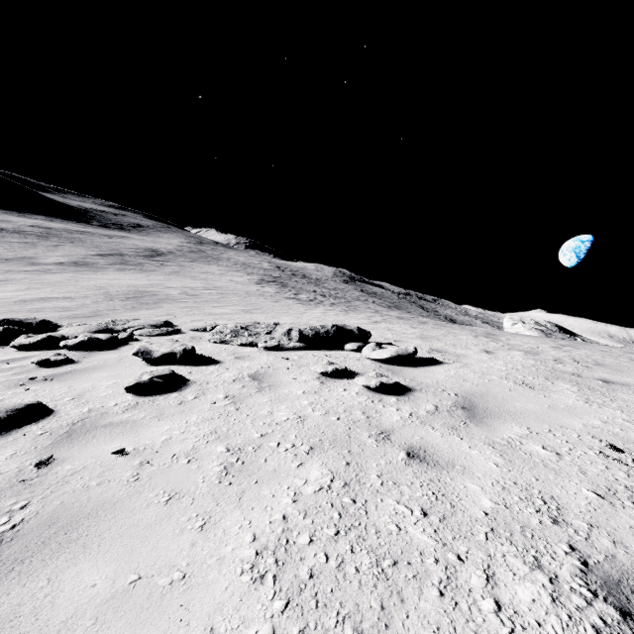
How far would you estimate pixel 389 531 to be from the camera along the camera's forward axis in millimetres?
1781

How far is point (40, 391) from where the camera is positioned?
425 cm

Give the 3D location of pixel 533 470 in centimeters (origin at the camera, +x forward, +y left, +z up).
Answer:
(238, -163, -115)

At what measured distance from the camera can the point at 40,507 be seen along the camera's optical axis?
205 centimetres

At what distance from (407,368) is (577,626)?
4.20 meters

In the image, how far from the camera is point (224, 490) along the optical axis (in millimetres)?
2166

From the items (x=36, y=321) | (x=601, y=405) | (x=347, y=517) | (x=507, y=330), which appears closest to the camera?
(x=347, y=517)

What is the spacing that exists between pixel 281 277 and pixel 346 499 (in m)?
57.4

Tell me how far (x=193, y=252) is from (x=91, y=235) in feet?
57.6

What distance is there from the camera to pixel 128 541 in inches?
69.3

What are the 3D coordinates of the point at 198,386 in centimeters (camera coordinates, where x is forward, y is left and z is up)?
(434, 162, -96)

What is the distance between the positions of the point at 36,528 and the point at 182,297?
65.7 feet

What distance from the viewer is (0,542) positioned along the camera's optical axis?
1.78 metres

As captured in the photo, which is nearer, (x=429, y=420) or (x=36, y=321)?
(x=429, y=420)

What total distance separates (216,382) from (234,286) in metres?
29.3

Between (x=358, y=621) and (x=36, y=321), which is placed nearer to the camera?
(x=358, y=621)

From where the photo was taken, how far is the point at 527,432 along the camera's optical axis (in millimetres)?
3018

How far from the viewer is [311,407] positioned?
3.58m

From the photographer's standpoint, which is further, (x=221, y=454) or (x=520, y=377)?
(x=520, y=377)

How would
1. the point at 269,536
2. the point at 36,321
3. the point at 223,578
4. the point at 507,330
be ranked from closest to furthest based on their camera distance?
1. the point at 223,578
2. the point at 269,536
3. the point at 36,321
4. the point at 507,330

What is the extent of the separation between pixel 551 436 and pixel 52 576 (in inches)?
148

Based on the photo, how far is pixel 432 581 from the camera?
1484 millimetres

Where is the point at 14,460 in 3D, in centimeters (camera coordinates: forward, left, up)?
(261, 249, -118)
